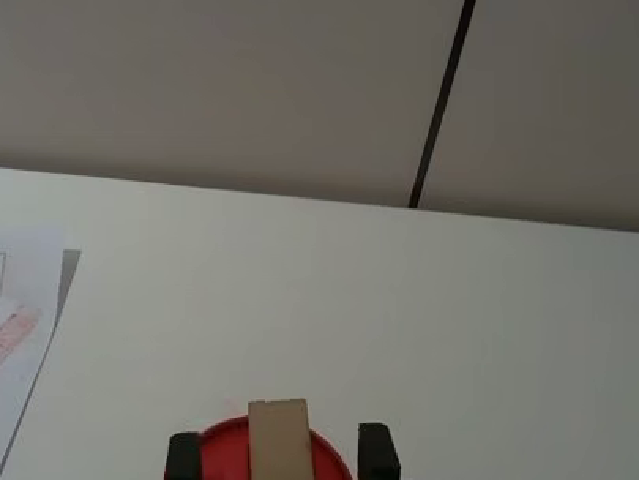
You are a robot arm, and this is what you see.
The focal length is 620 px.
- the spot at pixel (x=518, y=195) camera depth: 0.34 m.
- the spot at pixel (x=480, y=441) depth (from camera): 0.24 m.
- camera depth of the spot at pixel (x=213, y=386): 0.24 m.
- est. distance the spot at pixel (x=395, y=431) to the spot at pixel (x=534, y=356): 0.08 m.
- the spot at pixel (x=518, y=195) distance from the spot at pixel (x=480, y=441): 0.15 m.
